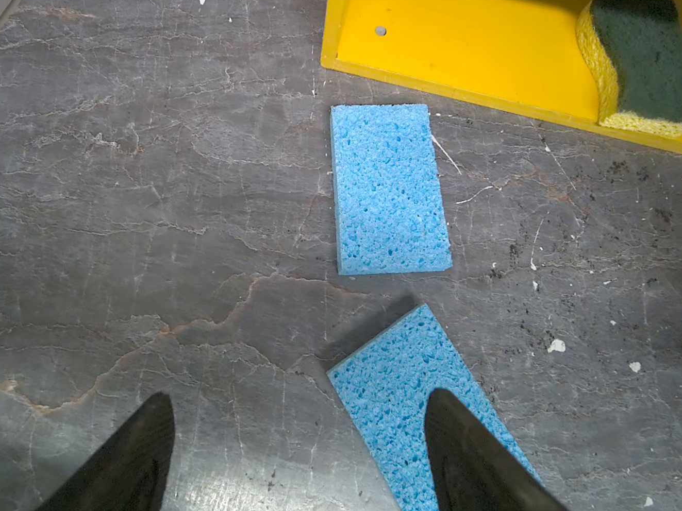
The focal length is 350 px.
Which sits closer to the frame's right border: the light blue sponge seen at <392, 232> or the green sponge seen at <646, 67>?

The green sponge.

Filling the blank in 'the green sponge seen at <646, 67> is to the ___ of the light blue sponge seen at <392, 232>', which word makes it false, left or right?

Left.

